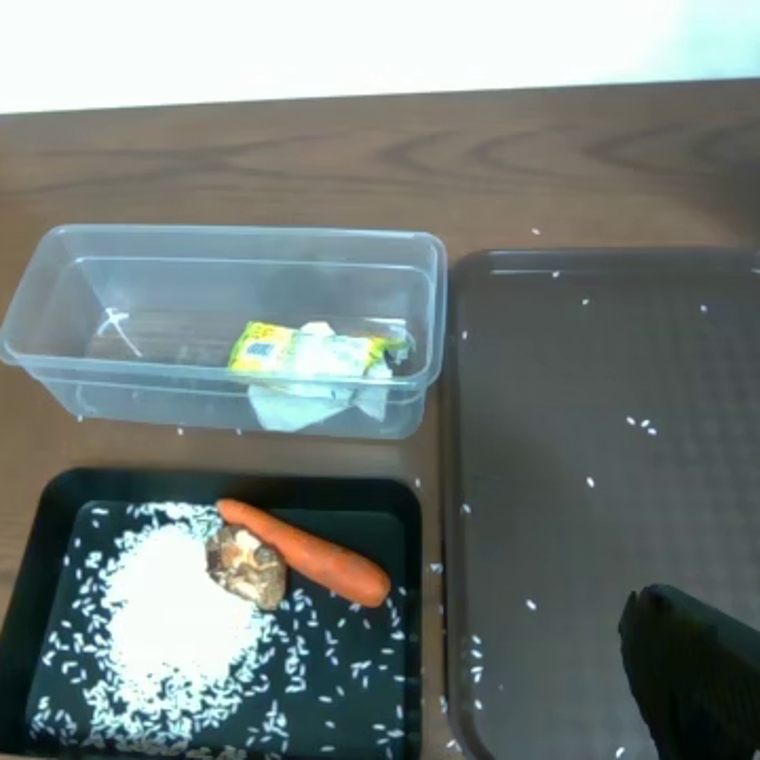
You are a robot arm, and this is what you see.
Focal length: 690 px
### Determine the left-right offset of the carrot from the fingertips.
right by 1.1 cm

